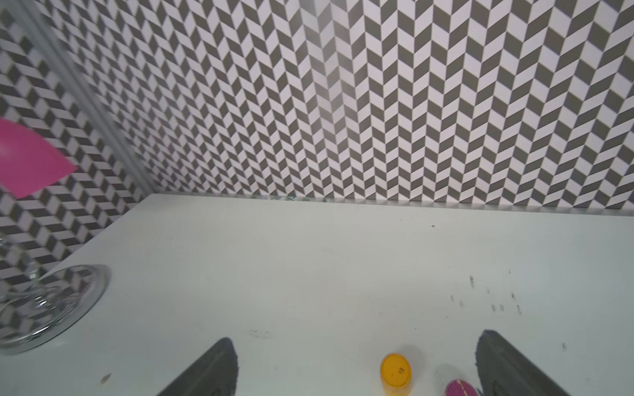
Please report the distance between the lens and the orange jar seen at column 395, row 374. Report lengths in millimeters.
261 millimeters
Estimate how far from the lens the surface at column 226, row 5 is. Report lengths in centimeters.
41.3 centimeters
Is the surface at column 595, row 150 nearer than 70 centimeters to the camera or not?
Yes
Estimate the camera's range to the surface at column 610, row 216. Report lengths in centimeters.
40.5 centimeters
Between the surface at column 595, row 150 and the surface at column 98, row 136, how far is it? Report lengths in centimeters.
101.4 centimeters
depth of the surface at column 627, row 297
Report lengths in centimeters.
30.3 centimeters
